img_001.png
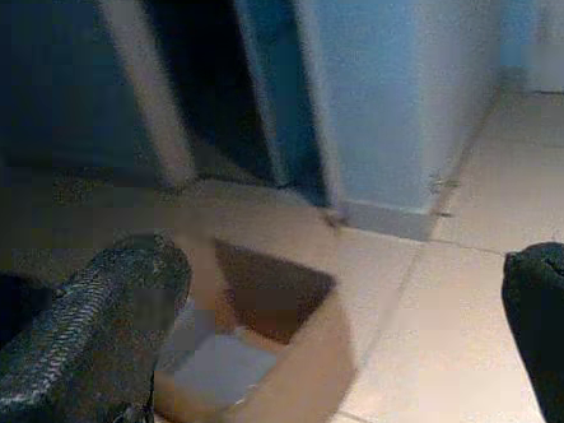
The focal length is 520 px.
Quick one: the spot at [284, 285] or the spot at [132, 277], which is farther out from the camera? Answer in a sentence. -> Of the spot at [132, 277] and the spot at [284, 285], the camera is farther from the spot at [284, 285].
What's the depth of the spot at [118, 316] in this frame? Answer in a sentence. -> The distance between the camera and the spot at [118, 316] comes out to 7.2cm.
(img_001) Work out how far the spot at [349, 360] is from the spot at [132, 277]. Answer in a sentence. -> Between the spot at [349, 360] and the spot at [132, 277], the distance is 90.3cm.
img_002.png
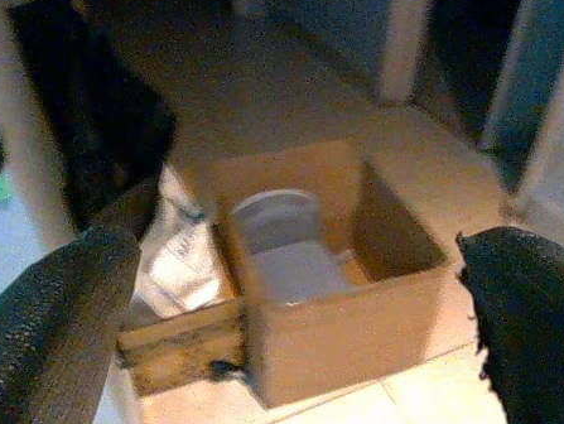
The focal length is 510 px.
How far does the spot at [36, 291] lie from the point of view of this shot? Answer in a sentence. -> The spot at [36, 291] appears at a camera distance of 6.9cm.
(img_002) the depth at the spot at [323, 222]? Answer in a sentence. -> Seen from the camera, the spot at [323, 222] lies at a depth of 104.2cm.
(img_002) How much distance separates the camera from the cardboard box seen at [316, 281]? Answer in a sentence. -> The range from the camera to the cardboard box seen at [316, 281] is 90.6cm.
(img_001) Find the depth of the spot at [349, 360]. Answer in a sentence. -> The distance from the camera to the spot at [349, 360] is 93.2cm.
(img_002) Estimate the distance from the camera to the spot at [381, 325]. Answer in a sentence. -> Relative to the camera, the spot at [381, 325] sits at a depth of 81.1cm.
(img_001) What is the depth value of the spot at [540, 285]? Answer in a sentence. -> Along the camera's viewing axis, the spot at [540, 285] is 8.2cm out.
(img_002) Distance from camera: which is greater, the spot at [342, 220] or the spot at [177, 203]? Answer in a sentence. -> Looking at the spot at [342, 220] and the spot at [177, 203], the one further back is the spot at [342, 220].
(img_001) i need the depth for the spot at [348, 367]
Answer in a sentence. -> By my estimate, the spot at [348, 367] is 93.5cm from the camera.
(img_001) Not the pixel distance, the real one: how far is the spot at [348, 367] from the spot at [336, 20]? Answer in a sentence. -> As the crow flies, the spot at [348, 367] to the spot at [336, 20] is 66.7cm.
